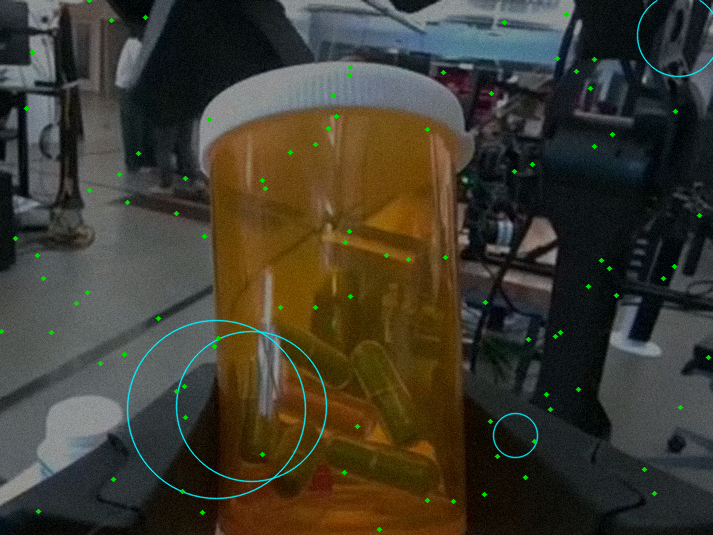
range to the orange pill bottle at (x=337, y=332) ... 8.8 cm
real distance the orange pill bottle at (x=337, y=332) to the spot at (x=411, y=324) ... 1.1 cm
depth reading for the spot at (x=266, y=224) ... 9.1 cm
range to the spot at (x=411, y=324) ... 9.0 cm
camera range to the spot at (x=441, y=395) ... 9.0 cm
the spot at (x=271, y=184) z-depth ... 9.2 cm
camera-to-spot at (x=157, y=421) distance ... 7.6 cm
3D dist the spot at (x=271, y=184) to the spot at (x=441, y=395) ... 4.2 cm
